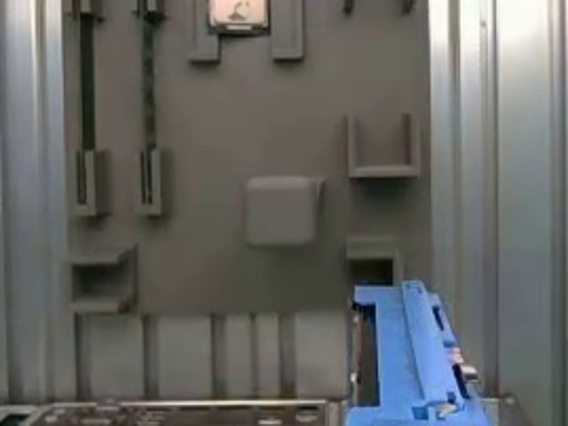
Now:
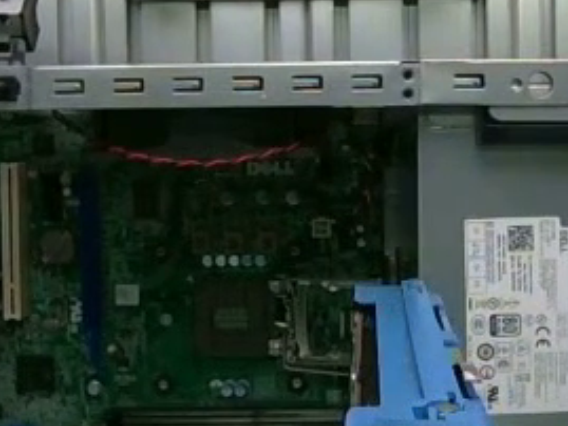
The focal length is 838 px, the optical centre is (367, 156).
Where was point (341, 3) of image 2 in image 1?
[285, 315]
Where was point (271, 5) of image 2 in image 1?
[217, 318]
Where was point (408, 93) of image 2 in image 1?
out of view
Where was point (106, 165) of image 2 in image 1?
out of view
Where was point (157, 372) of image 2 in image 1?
out of view
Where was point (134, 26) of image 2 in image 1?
[82, 333]
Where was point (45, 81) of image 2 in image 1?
out of view
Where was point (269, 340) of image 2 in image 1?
out of view
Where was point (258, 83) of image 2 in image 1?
out of view
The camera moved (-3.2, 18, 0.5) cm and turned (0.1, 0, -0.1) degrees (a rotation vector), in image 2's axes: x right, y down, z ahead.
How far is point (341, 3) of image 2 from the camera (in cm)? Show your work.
Match in image 1: (285, 315)
Lens distortion: small
Without the rotation = (285, 315) rotated by (-0.1, 0, 0.1) degrees = (285, 316)
Parallax in y = 316 − 3 = 313 px
Pixels from centre = 316 − 156 = 160 px
Depth = (focal length × move down − pixels from centre × move ahead) ÷ parallax = (838 × 18 − 160 × 0.5) ÷ 313 = (15084 − 80) ÷ 313 = 15004 ÷ 313 = 47.9 cm
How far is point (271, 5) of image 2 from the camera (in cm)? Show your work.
Match in image 1: (217, 318)
Lens distortion: small
Without the rotation = (217, 318) rotated by (-0.1, 0, 0.1) degrees = (217, 319)
Parallax in y = 319 − 5 = 314 px
Pixels from centre = 319 − 156 = 163 px
Depth = (focal length × move down − pixels from centre × move ahead) ÷ parallax = (838 × 18 − 163 × 0.5) ÷ 314 = (15084 − 81.5) ÷ 314 = 15002.5 ÷ 314 = 47.8 cm
